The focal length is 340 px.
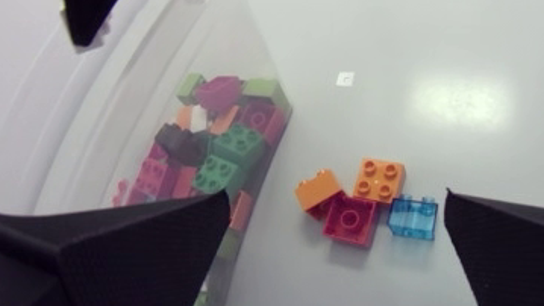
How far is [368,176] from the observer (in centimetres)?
24.3

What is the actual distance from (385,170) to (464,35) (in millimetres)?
163

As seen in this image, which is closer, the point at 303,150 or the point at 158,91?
the point at 158,91

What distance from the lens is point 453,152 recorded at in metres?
0.238

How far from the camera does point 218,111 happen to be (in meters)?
0.225

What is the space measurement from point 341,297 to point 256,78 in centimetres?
17.6

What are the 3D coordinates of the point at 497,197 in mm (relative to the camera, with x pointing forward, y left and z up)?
(209, -160, -37)

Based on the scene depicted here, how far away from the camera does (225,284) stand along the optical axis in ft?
0.877

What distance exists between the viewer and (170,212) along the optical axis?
0.249 feet

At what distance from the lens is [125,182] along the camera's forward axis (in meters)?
0.161

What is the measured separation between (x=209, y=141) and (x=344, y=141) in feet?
0.392

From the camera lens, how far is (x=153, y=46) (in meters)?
0.153

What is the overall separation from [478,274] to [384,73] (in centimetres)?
24.9

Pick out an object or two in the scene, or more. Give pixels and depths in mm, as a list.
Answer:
- orange brick (378, 179): 239 mm
- container wall (153, 62): 154 mm

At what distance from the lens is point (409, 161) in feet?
0.828

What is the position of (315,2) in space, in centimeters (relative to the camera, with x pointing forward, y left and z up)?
(38.2, -4.9, 18.0)

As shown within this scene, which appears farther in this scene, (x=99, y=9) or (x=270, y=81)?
(x=270, y=81)

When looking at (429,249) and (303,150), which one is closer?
(429,249)
